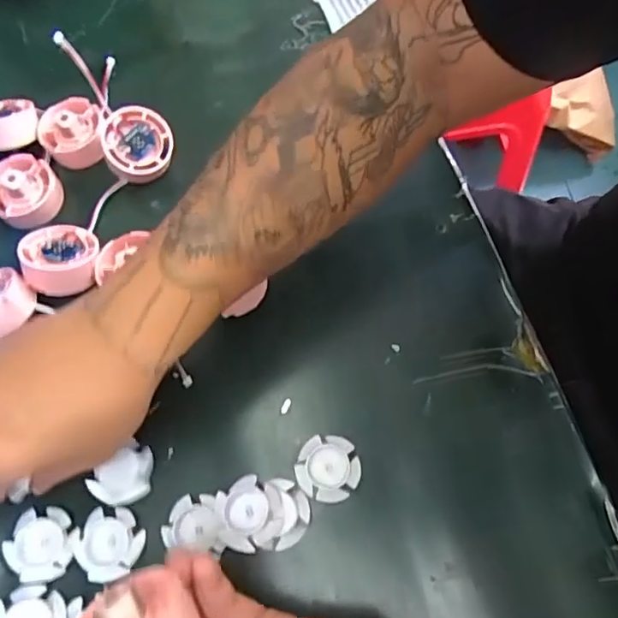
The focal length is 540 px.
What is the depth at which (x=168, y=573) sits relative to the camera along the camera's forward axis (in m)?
0.252

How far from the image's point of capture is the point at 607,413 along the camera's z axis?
433 mm

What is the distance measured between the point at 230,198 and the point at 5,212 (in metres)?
0.247

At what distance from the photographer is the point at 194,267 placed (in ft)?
0.921

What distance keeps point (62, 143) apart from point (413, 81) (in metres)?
0.307

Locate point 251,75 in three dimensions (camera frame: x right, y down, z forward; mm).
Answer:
(-53, -214, 495)

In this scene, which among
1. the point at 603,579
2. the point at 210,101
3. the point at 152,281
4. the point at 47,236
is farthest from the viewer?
the point at 210,101

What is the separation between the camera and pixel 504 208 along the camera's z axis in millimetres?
519

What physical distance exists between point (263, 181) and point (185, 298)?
0.244 feet

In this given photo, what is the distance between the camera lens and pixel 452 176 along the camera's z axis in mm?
433

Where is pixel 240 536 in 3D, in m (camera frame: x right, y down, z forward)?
(-0.041, 0.135, 0.320)

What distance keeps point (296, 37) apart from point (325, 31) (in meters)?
0.035

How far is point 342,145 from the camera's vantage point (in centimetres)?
29.6

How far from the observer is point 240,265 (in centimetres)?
29.3

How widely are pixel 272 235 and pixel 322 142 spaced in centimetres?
5.7

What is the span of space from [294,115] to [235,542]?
9.66 inches

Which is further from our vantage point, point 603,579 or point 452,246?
point 452,246

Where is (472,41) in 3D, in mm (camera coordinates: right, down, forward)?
(83, -136, 274)

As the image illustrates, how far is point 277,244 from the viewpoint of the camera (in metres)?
0.300

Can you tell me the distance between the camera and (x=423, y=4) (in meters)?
0.280

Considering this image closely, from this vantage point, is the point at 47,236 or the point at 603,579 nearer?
the point at 603,579

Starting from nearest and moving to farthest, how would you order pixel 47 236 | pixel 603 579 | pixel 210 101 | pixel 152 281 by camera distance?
1. pixel 152 281
2. pixel 603 579
3. pixel 47 236
4. pixel 210 101
